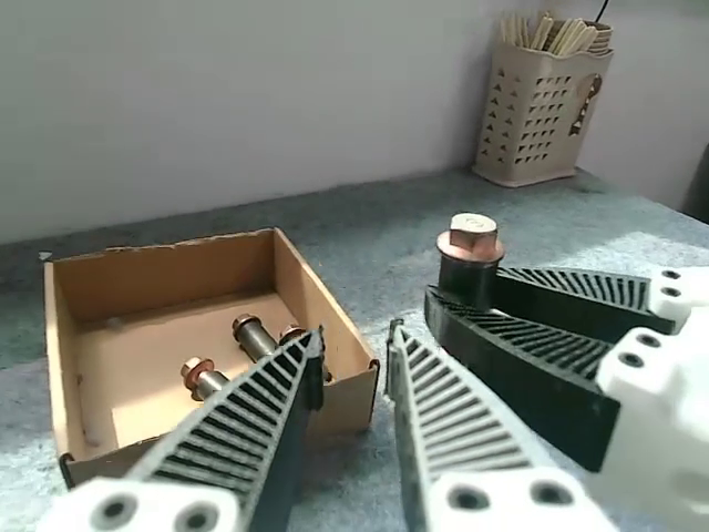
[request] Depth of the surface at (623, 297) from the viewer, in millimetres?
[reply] approx. 153 millimetres
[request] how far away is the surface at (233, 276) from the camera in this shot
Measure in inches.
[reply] approx. 14.8 inches
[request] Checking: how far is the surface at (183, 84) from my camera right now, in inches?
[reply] approx. 16.5 inches
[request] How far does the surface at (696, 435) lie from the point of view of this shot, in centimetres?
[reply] approx. 9.8 centimetres
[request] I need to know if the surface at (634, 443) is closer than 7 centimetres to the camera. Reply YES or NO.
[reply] NO
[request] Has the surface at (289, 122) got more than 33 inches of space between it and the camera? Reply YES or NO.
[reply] NO
